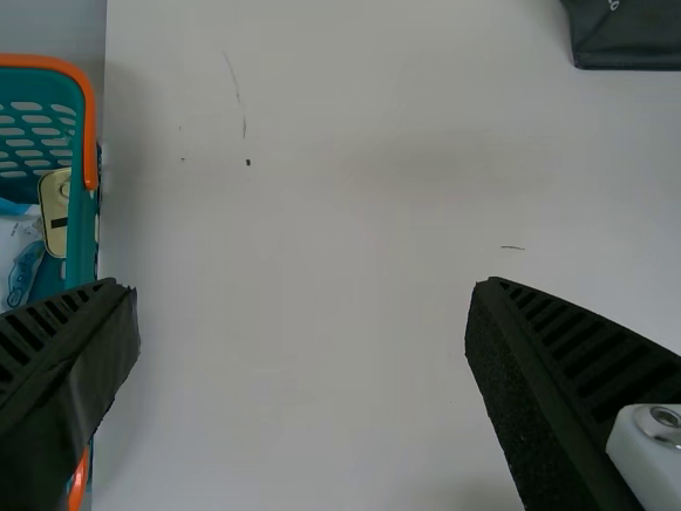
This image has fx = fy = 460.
What's the range from the camera to the blue-and-white packet at column 0, row 259 in cm? Round it. Just the number. 44
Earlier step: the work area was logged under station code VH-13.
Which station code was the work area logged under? Station code VH-13
I'd like the distance from the camera to pixel column 53, row 41. I need it in cm. Round it. Just the number. 52
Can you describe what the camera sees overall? Two dark gripper fingers reach over a mostly empty, pale surface with a few dark marks on it. A teal basket with an orange rim sits at the left edge, holding a few items. Part of a black object shows in the top right corner.
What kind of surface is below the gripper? A plain, pale, flat surface
Which would the camera see as farther away: the basket at column 82, row 227 or pixel column 553, row 133? pixel column 553, row 133
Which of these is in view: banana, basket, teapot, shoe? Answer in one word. Basket
